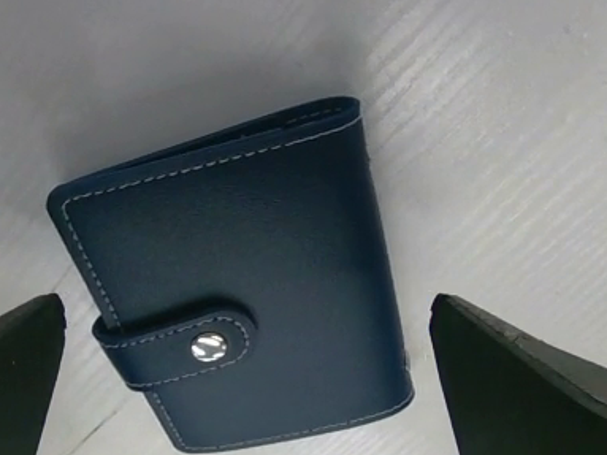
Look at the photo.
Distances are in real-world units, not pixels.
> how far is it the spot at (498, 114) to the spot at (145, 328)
Approximately 108 mm
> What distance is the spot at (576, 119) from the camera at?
Approximately 166 mm
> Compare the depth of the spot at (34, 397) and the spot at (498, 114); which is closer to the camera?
The spot at (34, 397)
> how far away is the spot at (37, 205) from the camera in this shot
Approximately 163 mm
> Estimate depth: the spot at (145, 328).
Approximately 166 mm
